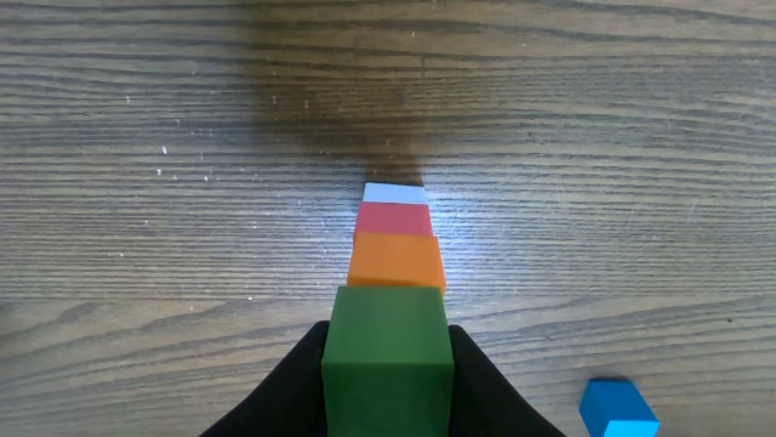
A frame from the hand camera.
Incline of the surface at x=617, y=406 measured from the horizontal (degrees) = 90
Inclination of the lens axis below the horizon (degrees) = 65
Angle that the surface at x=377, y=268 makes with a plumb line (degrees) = 3
